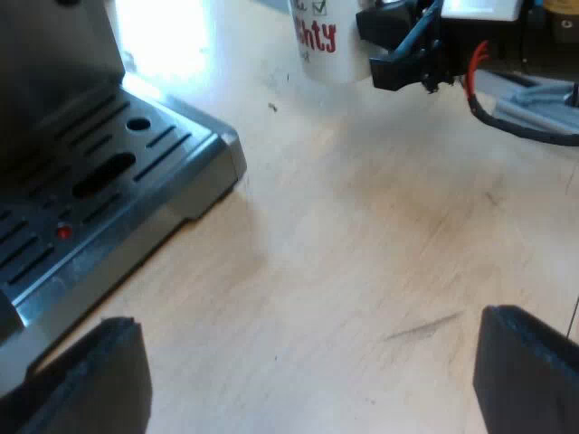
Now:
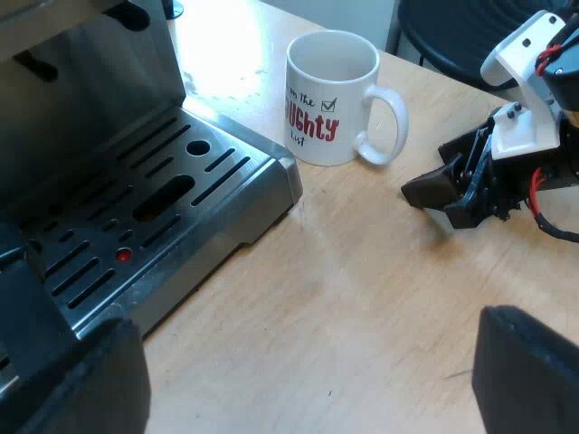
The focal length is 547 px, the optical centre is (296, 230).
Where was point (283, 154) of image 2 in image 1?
[226, 130]
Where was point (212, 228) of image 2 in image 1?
[154, 203]
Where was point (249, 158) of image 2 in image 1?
[191, 134]
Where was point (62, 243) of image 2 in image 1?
[0, 222]
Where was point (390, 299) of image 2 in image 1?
[333, 268]
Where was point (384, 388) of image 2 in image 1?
[328, 351]
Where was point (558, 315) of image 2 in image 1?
[491, 276]
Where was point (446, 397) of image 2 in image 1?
[386, 356]
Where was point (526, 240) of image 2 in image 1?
[462, 208]
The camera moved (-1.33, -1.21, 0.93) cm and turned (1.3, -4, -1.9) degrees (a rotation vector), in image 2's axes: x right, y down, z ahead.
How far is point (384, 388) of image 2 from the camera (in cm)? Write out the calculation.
Same point in image 1: (328, 351)
Lens distortion: small
Without the rotation = (328, 351) rotated by (-1.3, 4, 1.9) degrees = (363, 367)
Shift in x = 363 - 384 = -21 px
Pixels from centre = 363 - 296 = 67 px
Depth = (focal length * move right - pixels from centre * move ahead) / shift = (547 * (-1.33) - 67 * 0.93) / (-21) = (-727.51 - 62.31) / (-21) = -789.82 / (-21) = 37.6 cm
